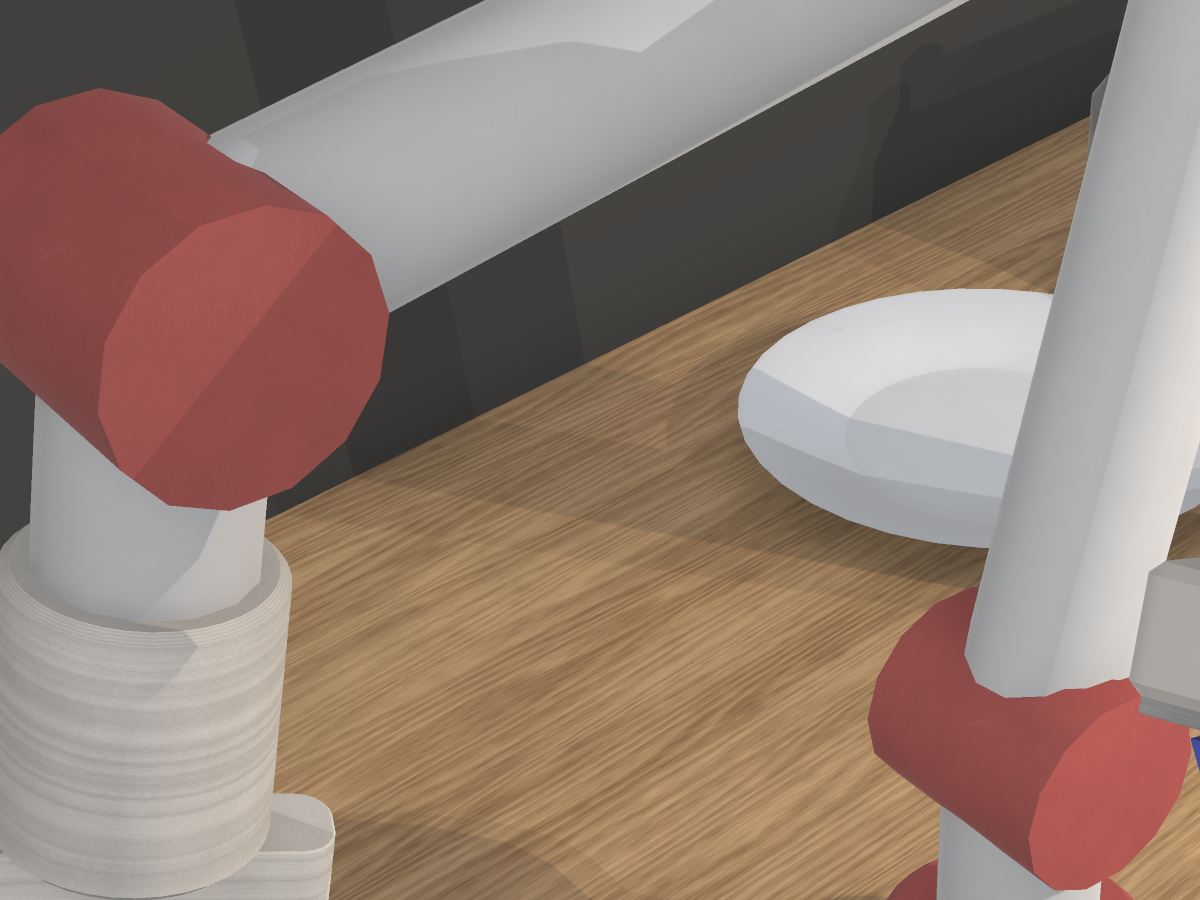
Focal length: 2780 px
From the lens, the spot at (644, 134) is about 66.6 cm away.
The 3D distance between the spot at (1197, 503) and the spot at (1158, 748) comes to 33.5 cm.
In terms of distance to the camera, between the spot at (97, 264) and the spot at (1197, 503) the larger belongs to the spot at (1197, 503).
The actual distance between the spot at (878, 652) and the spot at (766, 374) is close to 20.6 cm.
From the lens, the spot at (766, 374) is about 132.6 cm away.
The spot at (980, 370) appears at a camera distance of 135.4 cm.
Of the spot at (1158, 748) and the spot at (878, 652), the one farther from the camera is the spot at (878, 652).
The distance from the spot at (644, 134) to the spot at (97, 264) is 14.4 cm.
